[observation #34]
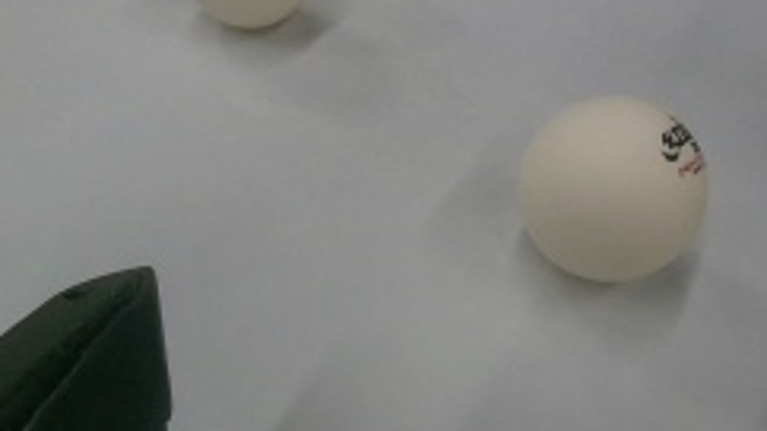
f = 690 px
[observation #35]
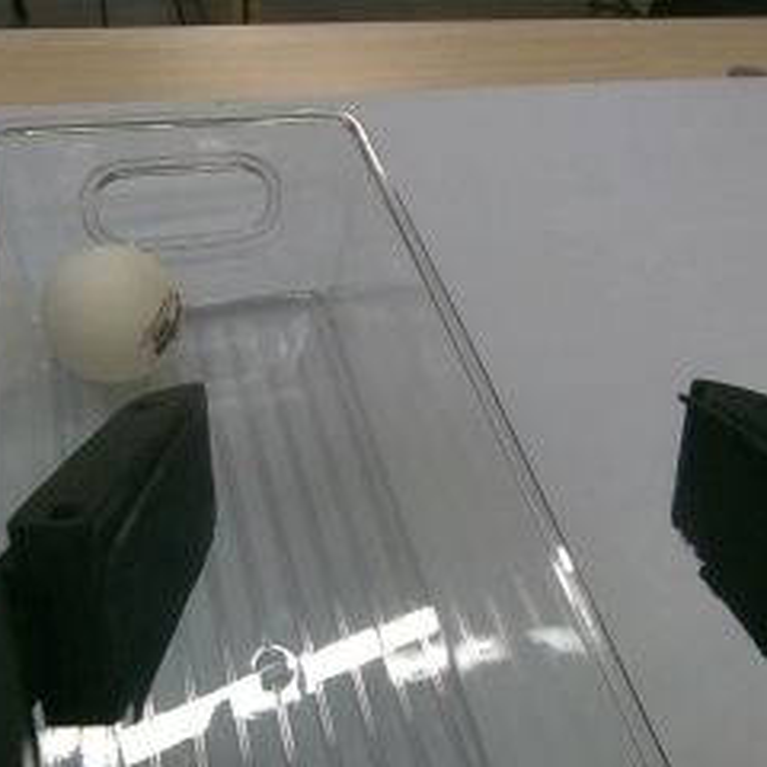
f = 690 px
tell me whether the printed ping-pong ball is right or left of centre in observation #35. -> left
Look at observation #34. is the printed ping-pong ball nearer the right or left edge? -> right
